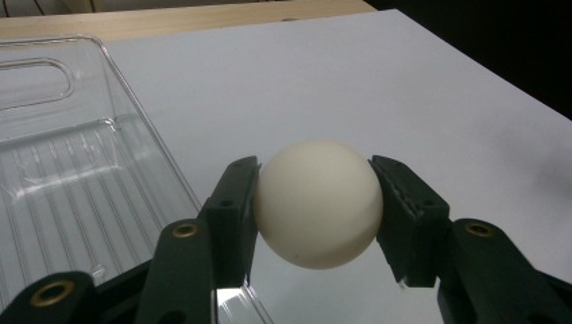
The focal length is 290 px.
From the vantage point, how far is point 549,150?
384 millimetres

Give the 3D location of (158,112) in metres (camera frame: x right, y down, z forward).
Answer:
(-0.115, -0.045, 0.263)

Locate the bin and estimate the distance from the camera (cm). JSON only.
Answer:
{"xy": [66, 176], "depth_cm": 20.4}

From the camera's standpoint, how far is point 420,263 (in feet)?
0.238

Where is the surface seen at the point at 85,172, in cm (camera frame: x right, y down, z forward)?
(-14.4, 0.7, 20.9)

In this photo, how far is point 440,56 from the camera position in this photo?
49.3 cm

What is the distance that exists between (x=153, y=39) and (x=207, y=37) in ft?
0.205

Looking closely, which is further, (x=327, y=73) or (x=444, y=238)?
(x=327, y=73)

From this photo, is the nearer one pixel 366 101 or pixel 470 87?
pixel 366 101

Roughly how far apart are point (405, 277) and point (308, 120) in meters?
0.241

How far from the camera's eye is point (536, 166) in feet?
1.159

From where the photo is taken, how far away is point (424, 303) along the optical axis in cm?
20.9

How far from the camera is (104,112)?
23.6 cm

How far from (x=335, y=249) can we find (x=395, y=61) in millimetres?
429

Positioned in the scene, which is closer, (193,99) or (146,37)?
(193,99)

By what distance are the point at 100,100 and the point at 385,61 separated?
370mm

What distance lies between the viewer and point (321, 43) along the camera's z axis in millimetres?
417

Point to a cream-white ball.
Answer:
[319, 204]

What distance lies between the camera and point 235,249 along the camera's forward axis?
73 millimetres
